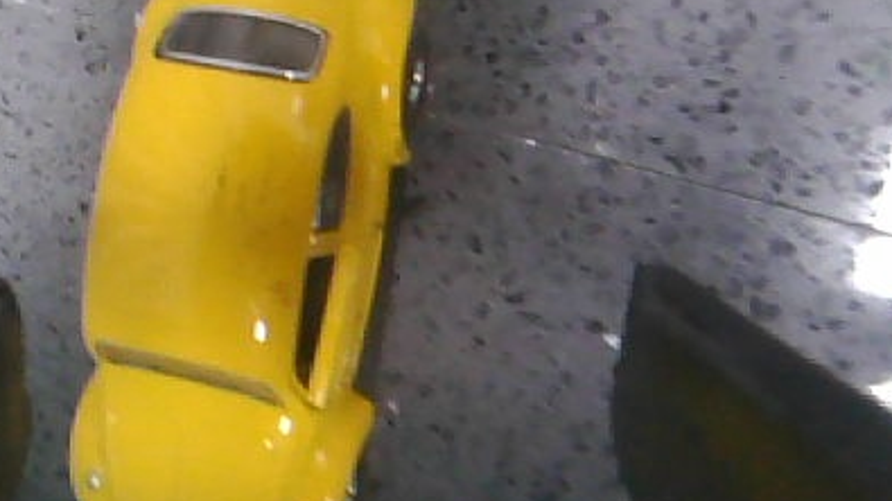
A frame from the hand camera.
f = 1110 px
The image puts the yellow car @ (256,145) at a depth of 16 cm.
